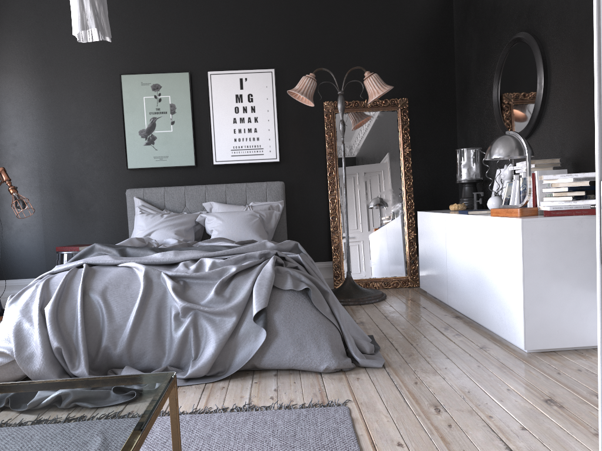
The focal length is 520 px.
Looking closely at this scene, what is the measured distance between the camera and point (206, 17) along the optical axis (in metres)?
5.93

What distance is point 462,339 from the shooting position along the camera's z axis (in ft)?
12.5

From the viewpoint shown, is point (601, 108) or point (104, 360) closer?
point (601, 108)

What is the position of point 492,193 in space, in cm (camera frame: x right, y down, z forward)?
(186, -41, 506)

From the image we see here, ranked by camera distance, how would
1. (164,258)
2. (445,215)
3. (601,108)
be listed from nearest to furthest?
(601,108)
(164,258)
(445,215)

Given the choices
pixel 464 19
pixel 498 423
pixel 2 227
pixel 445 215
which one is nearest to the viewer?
pixel 498 423

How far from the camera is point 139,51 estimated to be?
19.4 feet

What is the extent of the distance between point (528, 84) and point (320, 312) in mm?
2667

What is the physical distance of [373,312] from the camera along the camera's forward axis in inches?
190

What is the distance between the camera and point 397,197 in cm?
604

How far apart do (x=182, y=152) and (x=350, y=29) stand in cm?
240

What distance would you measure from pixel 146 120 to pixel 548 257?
4.47 metres

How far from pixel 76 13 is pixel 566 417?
113 inches

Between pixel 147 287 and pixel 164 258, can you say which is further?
pixel 164 258

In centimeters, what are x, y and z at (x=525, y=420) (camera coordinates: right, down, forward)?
(104, 86, 241)

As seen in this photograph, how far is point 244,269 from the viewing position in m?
3.51

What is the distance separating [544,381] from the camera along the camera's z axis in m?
2.88

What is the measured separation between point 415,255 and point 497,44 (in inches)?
93.6

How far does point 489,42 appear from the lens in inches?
202

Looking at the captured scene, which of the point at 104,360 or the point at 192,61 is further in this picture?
the point at 192,61

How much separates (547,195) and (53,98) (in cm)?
521

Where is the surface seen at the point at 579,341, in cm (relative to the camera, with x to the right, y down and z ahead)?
(179, 68, 334)

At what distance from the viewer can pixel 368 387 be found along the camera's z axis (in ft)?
9.62
